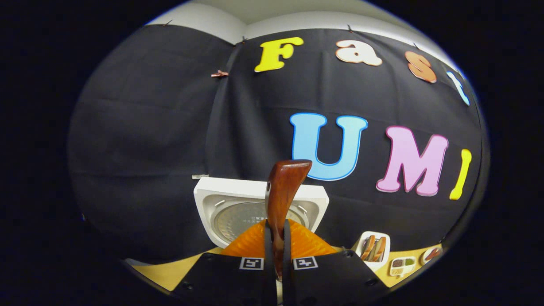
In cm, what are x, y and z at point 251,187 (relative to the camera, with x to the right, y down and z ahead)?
(-3.4, 6.3, 22.3)

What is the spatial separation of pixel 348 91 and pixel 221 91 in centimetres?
68.7

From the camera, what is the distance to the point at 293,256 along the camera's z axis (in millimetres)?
69

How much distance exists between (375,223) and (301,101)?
74.4cm

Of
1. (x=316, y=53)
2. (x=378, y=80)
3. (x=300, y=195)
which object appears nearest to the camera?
(x=300, y=195)

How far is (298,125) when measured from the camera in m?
0.615

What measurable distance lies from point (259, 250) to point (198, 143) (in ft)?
2.730

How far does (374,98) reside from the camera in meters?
0.459

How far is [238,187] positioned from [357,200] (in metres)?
0.542

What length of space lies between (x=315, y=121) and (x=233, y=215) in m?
0.529

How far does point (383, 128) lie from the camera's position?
1.464ft

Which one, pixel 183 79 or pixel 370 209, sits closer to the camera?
pixel 370 209

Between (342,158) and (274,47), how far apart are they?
0.830m

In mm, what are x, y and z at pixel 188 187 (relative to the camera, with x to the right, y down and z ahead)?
(-540, 246, 783)

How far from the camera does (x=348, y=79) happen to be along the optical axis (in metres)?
0.508

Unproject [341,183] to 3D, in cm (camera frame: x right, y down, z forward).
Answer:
(29.5, 14.7, 54.3)

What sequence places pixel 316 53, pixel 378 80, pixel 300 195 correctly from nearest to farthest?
pixel 300 195 → pixel 378 80 → pixel 316 53

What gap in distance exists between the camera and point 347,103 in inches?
20.81

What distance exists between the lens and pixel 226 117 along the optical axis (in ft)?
2.386

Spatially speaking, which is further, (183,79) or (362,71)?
(183,79)

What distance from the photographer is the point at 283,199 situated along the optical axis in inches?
4.17

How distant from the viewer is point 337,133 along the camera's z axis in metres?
0.563

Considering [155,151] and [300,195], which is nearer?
[300,195]
